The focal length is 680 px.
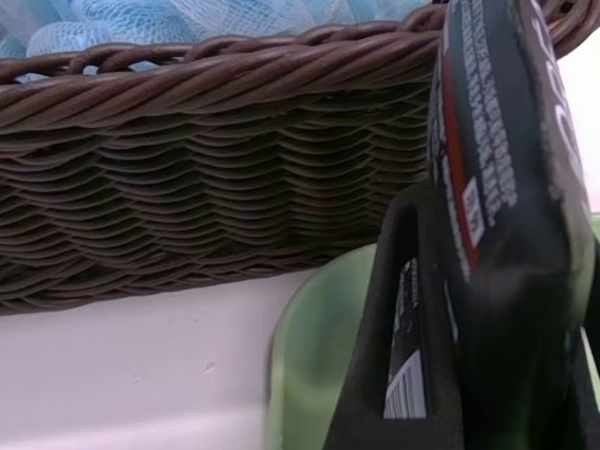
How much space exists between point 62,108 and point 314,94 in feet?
0.154

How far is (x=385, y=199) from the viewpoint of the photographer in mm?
189

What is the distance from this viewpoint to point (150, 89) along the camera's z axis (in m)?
0.134

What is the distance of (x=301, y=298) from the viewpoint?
19.8 centimetres

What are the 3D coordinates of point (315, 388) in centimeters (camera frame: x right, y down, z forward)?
(0.5, 4.4, 18.6)

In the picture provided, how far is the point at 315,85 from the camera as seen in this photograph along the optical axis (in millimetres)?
134

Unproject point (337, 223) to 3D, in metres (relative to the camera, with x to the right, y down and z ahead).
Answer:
(0.012, 0.000, 0.201)

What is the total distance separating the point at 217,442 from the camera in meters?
0.188

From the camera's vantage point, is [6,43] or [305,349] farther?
[6,43]

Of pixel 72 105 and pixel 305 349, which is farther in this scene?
pixel 305 349

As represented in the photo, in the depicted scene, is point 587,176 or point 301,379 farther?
point 587,176

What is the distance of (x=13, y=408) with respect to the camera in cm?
21.1

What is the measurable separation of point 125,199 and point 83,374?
0.197 ft

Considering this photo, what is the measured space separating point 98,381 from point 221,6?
113 mm

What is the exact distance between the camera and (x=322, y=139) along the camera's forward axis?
15.8 centimetres

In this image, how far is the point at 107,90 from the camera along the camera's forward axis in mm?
136

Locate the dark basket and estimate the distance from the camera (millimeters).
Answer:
(71, 142), 156 millimeters

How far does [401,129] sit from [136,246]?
3.52 inches
